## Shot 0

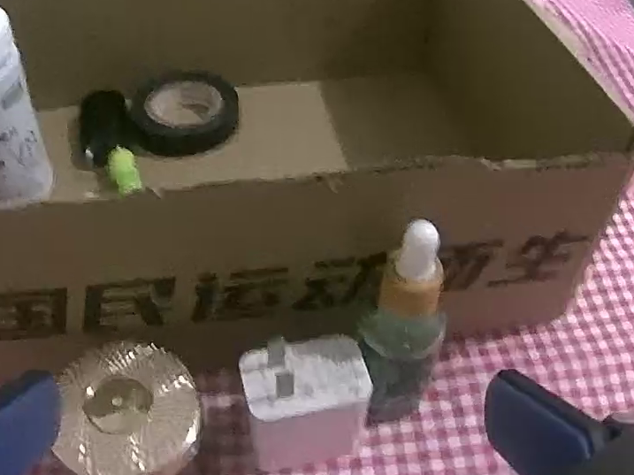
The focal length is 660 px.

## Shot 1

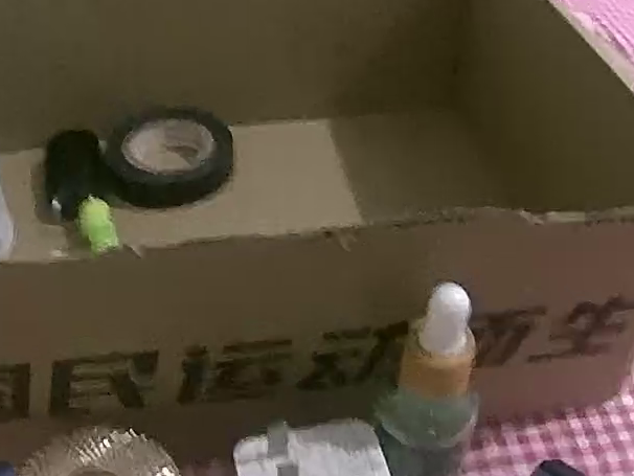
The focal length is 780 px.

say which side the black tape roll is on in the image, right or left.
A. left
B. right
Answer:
A.
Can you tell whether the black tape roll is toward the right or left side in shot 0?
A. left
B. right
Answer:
A.
